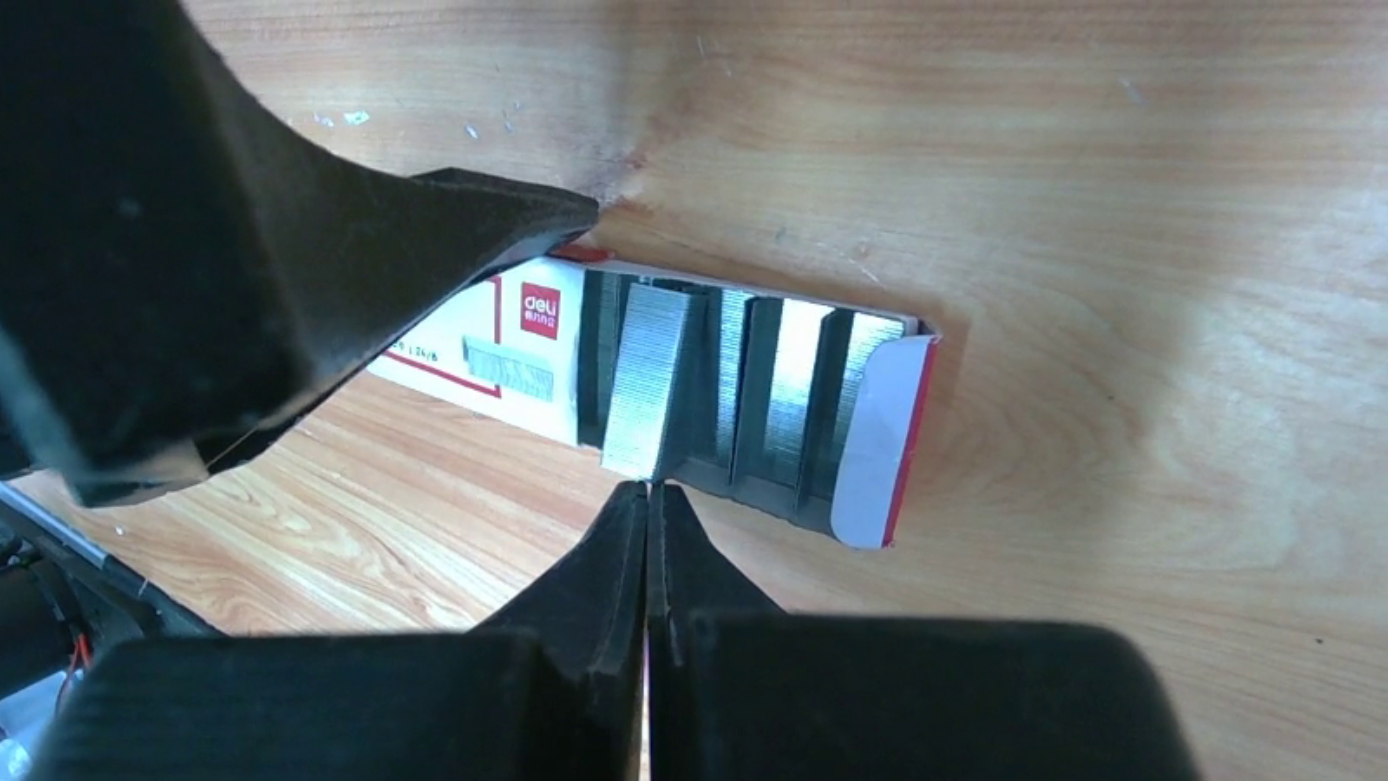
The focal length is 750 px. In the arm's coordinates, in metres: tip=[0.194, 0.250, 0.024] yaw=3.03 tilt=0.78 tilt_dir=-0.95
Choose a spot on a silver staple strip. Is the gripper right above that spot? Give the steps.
Silver staple strip: pixel (648, 384)
Going straight down, the gripper lands at: (654, 479)
Offset right in the picture ≈ 0.007 m
Offset up in the picture ≈ 0.026 m
Picture right, in the arm's axes = (cos(yaw), sin(yaw)) = (cos(3.03), sin(3.03)) = (-0.994, 0.111)
Picture up, in the arm's axes = (-sin(yaw), cos(yaw)) = (-0.111, -0.994)
Move = offset right × picture right + offset up × picture up = 0.007 × (-0.994, 0.111) + 0.026 × (-0.111, -0.994) = (-0.010, -0.025) m
Target = tip + move = (0.194, 0.250) + (-0.010, -0.025) = (0.184, 0.225) m
Length of the move = √((-0.010)² + (-0.025)²) = 0.027 m
Lined up (within 0.02 m)? 0.027 ≥ 0.02, so no
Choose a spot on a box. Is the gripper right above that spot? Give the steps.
Box: pixel (752, 393)
Going straight down, the gripper lands at: (654, 479)
Offset right in the picture ≈ 0.025 m
Offset up in the picture ≈ 0.026 m
Picture right, in the arm's axes = (cos(yaw), sin(yaw)) = (cos(3.03), sin(3.03)) = (-0.994, 0.111)
Picture up, in the arm's axes = (-sin(yaw), cos(yaw)) = (-0.111, -0.994)
Move = offset right × picture right + offset up × picture up = 0.025 × (-0.994, 0.111) + 0.026 × (-0.111, -0.994) = (-0.028, -0.023) m
Target = tip + move = (0.194, 0.250) + (-0.028, -0.023) = (0.166, 0.227) m
Length of the move = √((-0.028)² + (-0.023)²) = 0.036 m
Lined up (within 0.02 m)? 0.036 ≥ 0.02, so no
